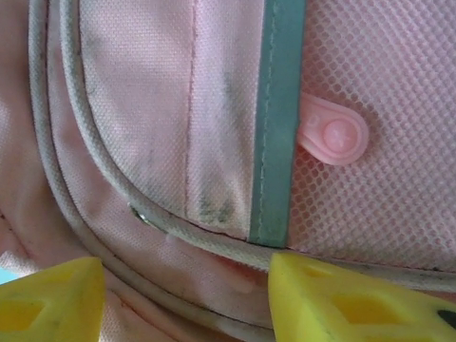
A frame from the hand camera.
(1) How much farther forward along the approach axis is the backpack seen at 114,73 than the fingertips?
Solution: approx. 0.038 meters
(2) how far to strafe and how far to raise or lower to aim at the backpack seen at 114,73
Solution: 0.020 meters left and 0.040 meters up
